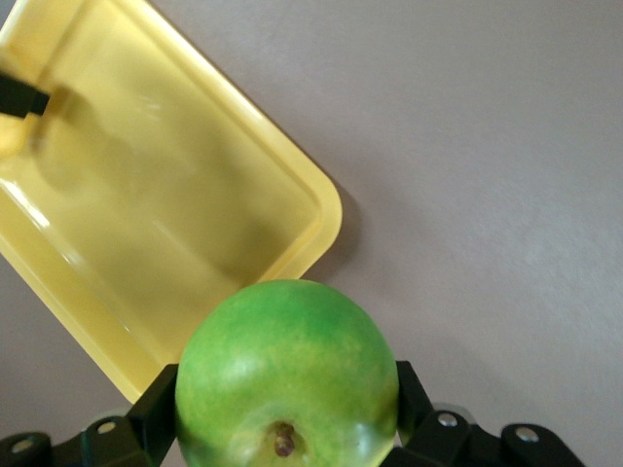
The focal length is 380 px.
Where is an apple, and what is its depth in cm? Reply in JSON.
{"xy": [288, 375], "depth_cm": 11.0}
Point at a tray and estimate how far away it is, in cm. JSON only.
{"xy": [157, 197], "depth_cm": 33.1}
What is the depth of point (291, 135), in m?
0.294
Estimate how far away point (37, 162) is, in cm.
36.4
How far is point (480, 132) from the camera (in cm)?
25.9
